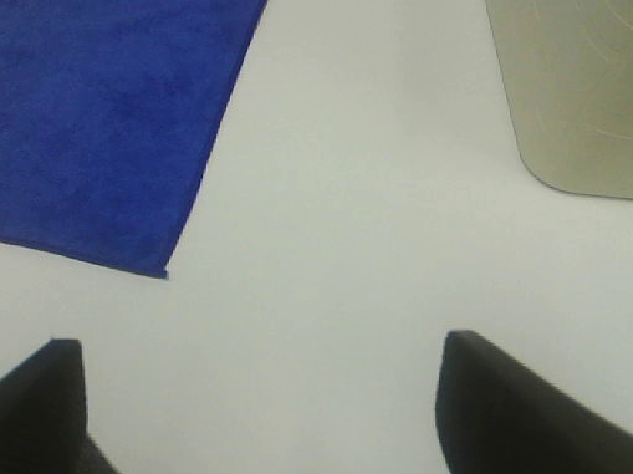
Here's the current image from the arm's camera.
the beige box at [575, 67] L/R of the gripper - right
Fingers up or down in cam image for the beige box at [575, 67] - up
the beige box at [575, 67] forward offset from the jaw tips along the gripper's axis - 0.257 m
